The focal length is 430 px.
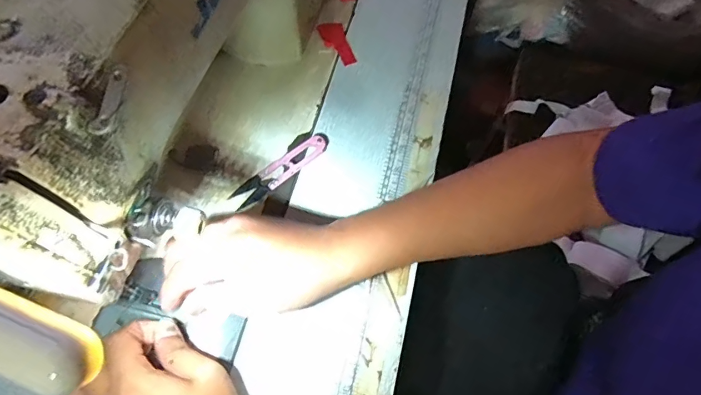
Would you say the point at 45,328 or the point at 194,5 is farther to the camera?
the point at 194,5

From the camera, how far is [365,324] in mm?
357

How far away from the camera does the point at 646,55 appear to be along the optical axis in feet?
2.898

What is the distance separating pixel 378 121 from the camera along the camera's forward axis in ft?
1.458

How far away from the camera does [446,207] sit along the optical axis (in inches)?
13.01

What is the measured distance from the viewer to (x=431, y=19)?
1.643 feet

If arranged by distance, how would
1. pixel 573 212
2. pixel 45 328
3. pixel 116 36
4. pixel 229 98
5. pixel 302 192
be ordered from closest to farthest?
pixel 45 328, pixel 116 36, pixel 573 212, pixel 302 192, pixel 229 98

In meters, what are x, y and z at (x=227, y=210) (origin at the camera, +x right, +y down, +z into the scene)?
(-0.112, 0.011, 0.394)

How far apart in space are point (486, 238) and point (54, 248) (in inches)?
11.26

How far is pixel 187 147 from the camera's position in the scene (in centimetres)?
41.3

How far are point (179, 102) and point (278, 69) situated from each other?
0.232 meters

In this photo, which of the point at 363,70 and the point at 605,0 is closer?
the point at 363,70

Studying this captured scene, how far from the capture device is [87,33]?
7.76 inches

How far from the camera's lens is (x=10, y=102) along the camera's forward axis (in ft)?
0.580

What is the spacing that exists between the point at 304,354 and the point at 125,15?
10.31 inches

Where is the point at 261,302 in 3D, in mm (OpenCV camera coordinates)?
(-70, 82, 341)

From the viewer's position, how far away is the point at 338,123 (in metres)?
0.440

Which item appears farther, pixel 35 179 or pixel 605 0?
pixel 605 0

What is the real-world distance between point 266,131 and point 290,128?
0.024 m

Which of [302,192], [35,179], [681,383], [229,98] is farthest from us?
[229,98]

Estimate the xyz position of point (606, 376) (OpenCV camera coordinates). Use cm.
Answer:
(18.7, 13.1, 31.8)

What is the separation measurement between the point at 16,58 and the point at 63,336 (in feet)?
0.421

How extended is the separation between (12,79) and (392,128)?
0.320 m
